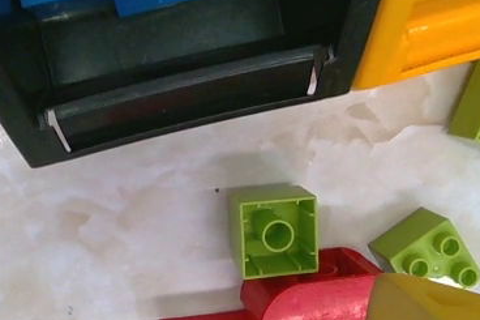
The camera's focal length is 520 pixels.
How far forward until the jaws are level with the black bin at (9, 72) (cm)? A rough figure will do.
approximately 6 centimeters

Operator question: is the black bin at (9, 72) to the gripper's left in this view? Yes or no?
yes

